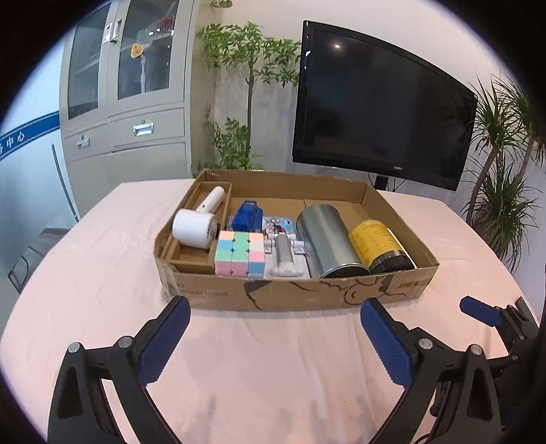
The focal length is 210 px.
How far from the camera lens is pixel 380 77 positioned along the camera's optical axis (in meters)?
0.656

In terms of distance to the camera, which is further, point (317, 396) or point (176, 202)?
point (176, 202)

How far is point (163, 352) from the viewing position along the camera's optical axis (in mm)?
71

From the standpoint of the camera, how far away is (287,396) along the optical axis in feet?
0.557

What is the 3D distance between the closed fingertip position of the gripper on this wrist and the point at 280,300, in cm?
12.8

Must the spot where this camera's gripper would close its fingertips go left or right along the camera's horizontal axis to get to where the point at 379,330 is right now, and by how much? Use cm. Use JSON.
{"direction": "right", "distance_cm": 5.1}

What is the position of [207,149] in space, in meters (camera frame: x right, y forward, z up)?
(-0.340, 1.015, 0.436)

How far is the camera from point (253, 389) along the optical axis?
0.174m

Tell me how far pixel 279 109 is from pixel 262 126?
0.138 m

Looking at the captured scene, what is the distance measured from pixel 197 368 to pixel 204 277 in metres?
0.107

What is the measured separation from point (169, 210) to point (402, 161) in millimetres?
1018

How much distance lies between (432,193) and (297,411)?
1.431 meters

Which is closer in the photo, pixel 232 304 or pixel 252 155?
pixel 232 304

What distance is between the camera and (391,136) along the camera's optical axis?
80.2 centimetres

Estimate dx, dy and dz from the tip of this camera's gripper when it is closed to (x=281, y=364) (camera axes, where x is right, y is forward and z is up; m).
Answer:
(0.010, 0.071, -0.113)

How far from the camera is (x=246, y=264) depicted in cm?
23.6

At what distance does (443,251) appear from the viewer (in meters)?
0.405

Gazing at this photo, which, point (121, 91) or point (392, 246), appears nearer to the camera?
point (392, 246)

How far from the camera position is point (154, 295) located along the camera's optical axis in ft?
0.865

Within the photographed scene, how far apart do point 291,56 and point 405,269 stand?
114.5cm

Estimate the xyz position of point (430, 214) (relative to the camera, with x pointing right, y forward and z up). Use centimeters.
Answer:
(55.4, 58.7, 6.1)

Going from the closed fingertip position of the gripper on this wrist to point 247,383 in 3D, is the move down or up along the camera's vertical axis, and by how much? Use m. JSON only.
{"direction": "down", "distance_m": 0.125}

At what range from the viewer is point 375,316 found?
8.8 cm

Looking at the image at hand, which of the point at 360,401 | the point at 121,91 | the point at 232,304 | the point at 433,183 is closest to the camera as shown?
the point at 360,401

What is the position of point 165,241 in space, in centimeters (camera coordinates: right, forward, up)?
(-16.0, 28.6, -1.4)

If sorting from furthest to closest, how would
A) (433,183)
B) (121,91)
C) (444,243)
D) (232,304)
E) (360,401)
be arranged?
(433,183)
(121,91)
(444,243)
(232,304)
(360,401)

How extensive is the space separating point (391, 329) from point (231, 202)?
470mm
